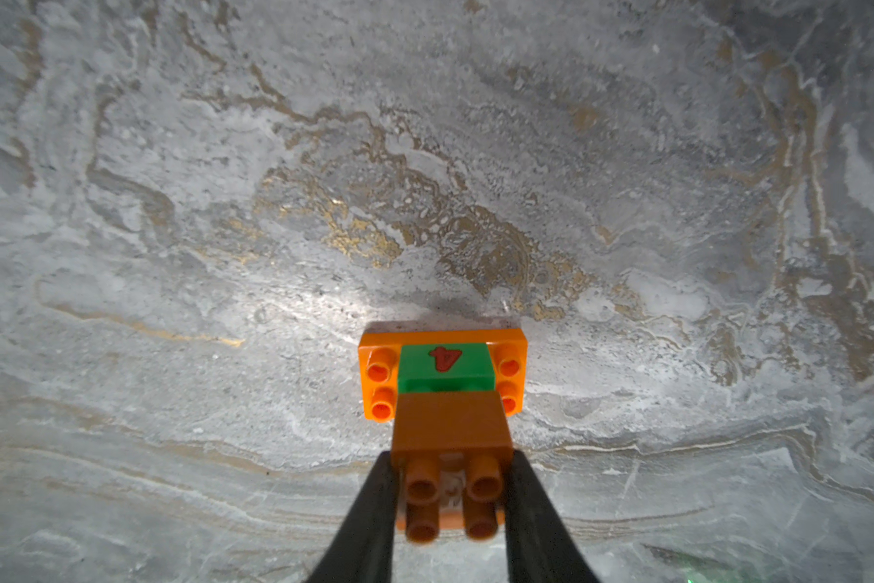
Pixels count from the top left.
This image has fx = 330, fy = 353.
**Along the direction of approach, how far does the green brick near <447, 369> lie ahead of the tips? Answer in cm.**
The green brick near <447, 369> is 2.3 cm ahead.

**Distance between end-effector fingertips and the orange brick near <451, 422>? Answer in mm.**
Close to 17 mm.

